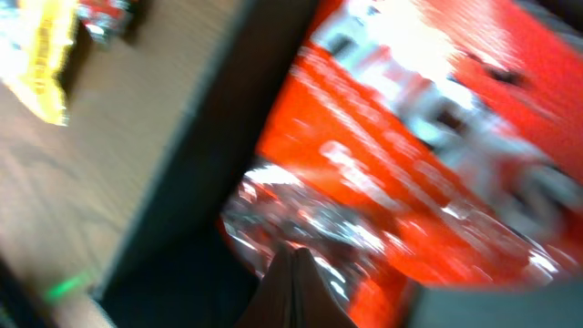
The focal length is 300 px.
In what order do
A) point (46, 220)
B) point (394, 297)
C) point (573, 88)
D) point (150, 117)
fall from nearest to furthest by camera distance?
1. point (573, 88)
2. point (394, 297)
3. point (150, 117)
4. point (46, 220)

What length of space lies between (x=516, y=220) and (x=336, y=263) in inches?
3.21

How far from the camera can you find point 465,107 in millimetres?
120

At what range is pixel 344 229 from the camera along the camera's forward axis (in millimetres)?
150

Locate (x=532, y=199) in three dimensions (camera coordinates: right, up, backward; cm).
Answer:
(9.6, -1.4, -11.5)

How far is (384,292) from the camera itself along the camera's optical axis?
14.6 centimetres

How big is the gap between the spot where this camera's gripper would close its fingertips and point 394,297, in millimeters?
80

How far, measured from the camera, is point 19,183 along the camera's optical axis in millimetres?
297

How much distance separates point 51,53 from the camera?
0.662ft

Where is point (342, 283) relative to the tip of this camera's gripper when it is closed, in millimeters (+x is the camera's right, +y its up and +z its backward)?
(28, -28, -58)

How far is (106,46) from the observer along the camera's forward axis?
20.8 cm

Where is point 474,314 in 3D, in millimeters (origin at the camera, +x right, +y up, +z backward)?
(85, -69, -133)

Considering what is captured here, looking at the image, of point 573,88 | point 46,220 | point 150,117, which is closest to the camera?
point 573,88

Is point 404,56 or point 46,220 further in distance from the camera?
point 46,220

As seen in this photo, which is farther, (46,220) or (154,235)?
(46,220)

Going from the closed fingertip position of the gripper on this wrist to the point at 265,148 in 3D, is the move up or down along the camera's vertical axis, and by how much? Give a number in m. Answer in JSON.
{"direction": "up", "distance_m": 0.043}

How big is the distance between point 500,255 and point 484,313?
3.0cm

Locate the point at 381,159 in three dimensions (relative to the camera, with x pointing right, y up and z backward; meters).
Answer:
(0.043, 0.001, -0.137)

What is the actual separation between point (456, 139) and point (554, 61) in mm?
41

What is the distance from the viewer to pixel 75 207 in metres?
0.260

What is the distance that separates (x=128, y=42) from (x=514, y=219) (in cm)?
23.8

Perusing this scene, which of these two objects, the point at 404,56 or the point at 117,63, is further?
the point at 117,63

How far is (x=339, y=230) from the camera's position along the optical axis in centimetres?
15.1

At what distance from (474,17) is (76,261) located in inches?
13.85

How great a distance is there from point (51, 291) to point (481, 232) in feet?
1.292

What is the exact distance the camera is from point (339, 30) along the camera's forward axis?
136 millimetres

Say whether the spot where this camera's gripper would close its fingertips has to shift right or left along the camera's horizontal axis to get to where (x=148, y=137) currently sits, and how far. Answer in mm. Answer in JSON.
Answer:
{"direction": "left", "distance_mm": 97}
